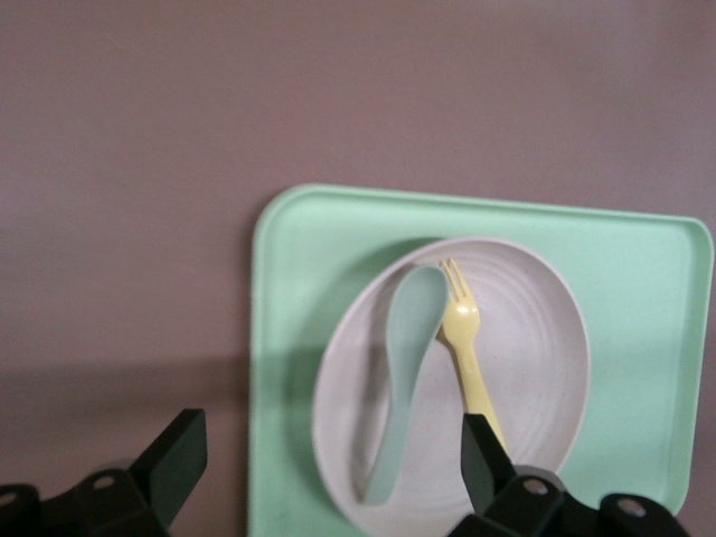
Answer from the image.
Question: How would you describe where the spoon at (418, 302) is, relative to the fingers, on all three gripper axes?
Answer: 4.3cm right; 3.8cm up; 8.9cm forward

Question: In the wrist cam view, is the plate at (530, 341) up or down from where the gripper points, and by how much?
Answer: 0.3cm up

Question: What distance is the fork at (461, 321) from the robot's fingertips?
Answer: 12.8cm

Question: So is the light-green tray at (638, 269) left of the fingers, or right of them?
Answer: right

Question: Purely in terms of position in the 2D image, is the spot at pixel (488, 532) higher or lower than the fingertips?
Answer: lower

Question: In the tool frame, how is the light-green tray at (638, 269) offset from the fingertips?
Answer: 23.3cm right; 4.9cm up; 18.8cm forward

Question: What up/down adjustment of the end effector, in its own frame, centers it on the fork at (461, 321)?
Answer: 2.4cm up

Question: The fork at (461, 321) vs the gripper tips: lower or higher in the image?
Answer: higher

